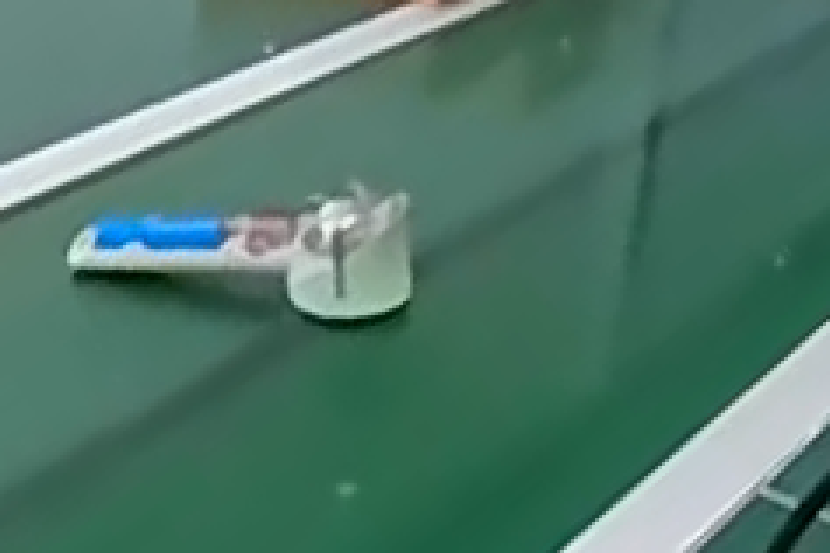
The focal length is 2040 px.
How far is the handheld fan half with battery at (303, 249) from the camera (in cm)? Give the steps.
Endpoints: (66, 254), (412, 254)
Actual size ~ 17.7 cm
Size in pixels = 412 - 66 = 346 px
Distance = focal length * actual size / size in pixels = 2040 * 17.7 / 346 = 104.4 cm
